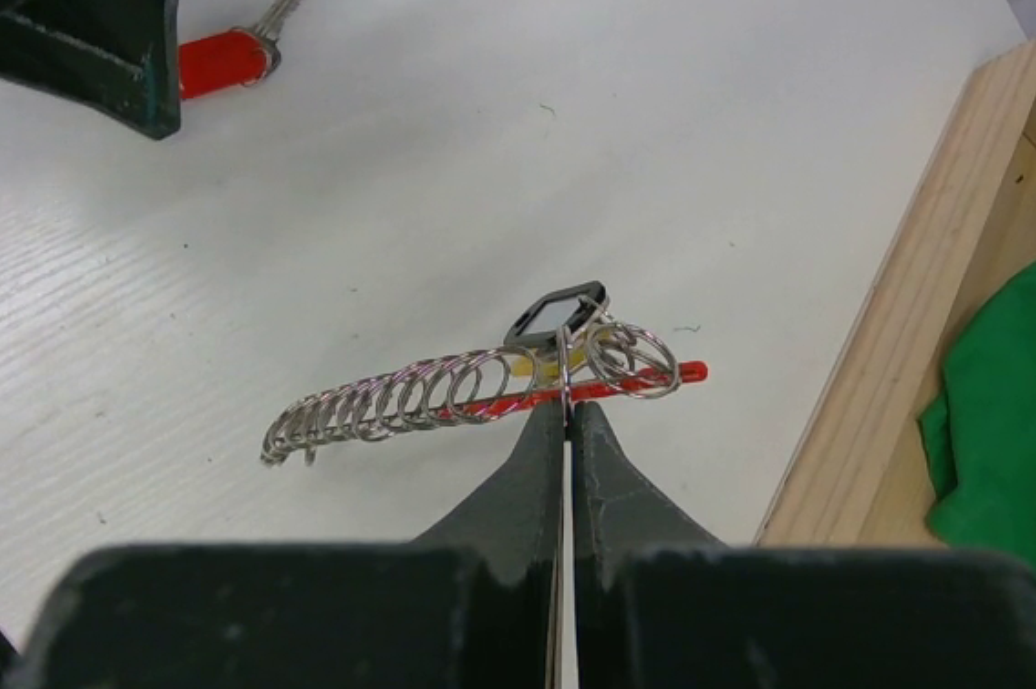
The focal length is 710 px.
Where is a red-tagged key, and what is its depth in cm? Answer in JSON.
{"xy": [238, 57], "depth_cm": 30.0}
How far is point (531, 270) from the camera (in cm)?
34.8
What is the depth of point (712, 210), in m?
0.396
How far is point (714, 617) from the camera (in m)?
0.032
